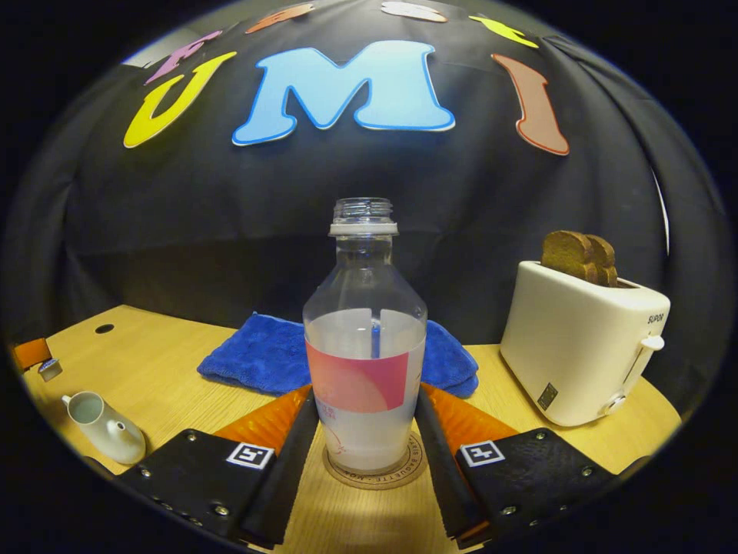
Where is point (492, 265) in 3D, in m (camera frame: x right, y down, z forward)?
(0.188, -0.022, 0.337)

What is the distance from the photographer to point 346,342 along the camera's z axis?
0.093 metres

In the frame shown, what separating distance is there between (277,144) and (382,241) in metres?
0.326

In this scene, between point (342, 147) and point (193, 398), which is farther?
point (342, 147)

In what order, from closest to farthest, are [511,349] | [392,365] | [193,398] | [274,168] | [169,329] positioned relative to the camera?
[392,365] → [193,398] → [511,349] → [274,168] → [169,329]

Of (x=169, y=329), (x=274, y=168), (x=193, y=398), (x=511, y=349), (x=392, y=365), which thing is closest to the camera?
(x=392, y=365)

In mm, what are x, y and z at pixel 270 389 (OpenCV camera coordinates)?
(-105, 137, 221)

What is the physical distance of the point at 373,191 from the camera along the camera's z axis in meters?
0.318

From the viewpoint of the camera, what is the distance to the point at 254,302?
1.233 feet

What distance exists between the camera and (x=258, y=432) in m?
0.077

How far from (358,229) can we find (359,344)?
0.173ft

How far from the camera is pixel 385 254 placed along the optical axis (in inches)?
4.18

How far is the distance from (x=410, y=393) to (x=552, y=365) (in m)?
0.181

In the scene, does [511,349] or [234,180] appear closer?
[511,349]

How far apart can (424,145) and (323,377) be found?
34.7 centimetres

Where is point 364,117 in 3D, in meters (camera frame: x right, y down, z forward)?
(-0.006, -0.270, 0.289)

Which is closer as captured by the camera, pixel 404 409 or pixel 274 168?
pixel 404 409

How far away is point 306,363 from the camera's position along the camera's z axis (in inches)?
10.53

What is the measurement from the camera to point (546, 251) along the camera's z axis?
237mm

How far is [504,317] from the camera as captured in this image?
0.353 m

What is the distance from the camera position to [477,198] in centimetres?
31.4

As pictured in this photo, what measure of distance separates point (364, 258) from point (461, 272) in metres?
0.276
